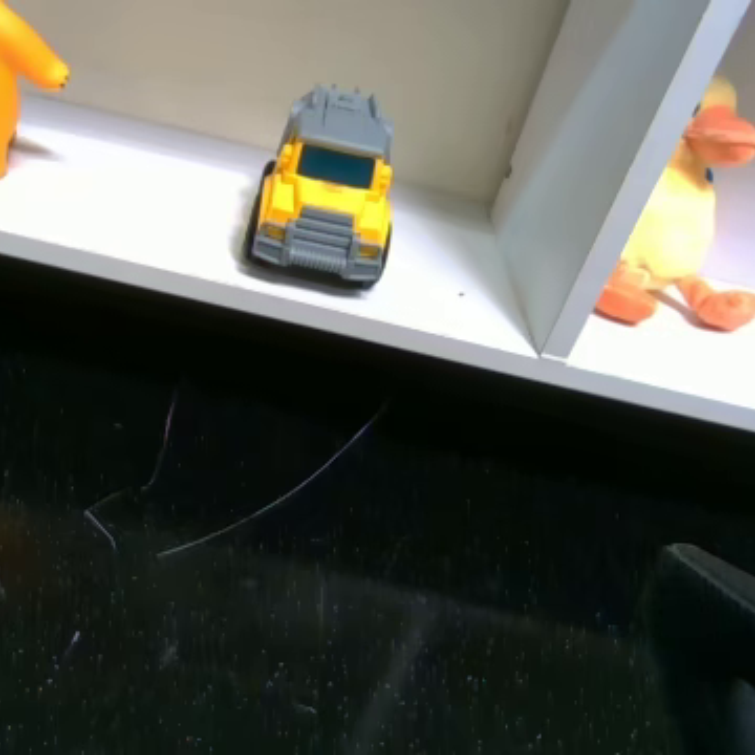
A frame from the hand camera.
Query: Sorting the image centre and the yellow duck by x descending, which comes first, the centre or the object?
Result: the object
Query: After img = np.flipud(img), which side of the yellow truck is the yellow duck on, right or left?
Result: right
